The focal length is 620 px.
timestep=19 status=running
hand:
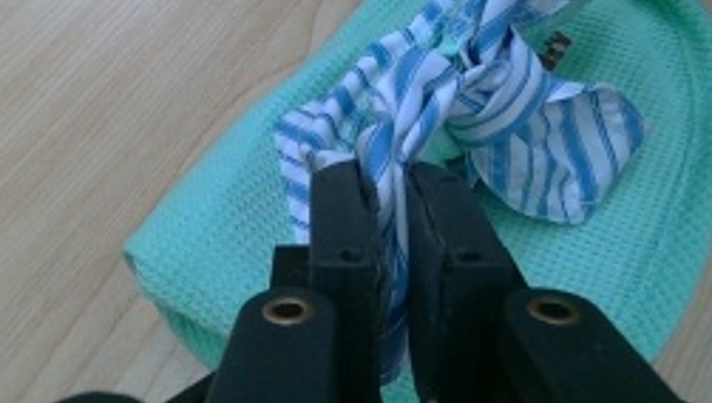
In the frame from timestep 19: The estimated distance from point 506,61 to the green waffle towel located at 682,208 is 9.9 cm.
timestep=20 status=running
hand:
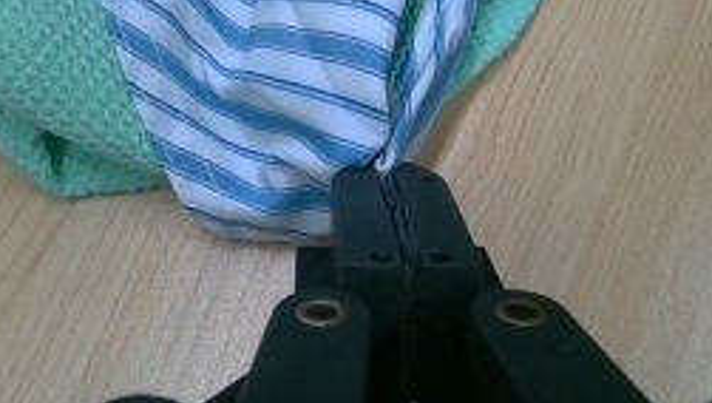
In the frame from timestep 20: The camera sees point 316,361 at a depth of 6.5 cm.
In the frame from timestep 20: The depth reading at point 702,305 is 11.9 cm.
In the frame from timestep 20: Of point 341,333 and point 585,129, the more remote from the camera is point 585,129.
